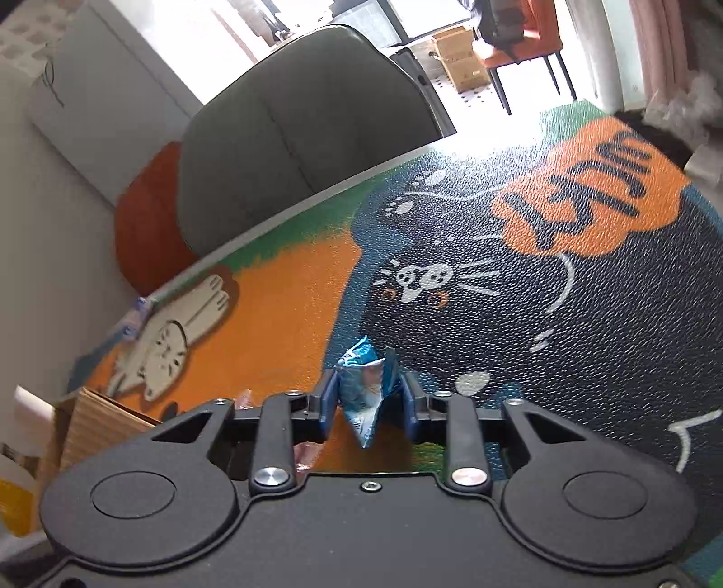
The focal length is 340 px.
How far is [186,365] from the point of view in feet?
0.976

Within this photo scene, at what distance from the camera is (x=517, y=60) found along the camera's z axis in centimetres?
110.5

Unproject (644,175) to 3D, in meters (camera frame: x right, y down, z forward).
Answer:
(0.183, -0.083, 0.158)

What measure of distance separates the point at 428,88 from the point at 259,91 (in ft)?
2.162

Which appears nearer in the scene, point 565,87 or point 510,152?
point 510,152

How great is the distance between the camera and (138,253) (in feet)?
2.597

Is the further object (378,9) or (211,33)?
(378,9)

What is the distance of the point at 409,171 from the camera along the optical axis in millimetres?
290

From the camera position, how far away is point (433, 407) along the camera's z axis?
3.97 inches

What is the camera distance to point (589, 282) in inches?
5.85

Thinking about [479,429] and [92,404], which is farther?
[92,404]

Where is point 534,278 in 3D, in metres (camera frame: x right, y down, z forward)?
(0.089, -0.011, 0.168)

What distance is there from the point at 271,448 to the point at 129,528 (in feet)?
0.124

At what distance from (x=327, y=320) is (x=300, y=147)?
381 millimetres

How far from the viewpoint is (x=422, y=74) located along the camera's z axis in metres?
0.871

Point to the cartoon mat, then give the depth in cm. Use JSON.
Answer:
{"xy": [542, 294], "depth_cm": 16.0}

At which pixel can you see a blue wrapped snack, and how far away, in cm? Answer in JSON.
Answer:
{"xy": [364, 385], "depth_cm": 13.5}

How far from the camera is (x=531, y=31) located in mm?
1049

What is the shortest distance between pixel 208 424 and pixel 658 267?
20.6 centimetres
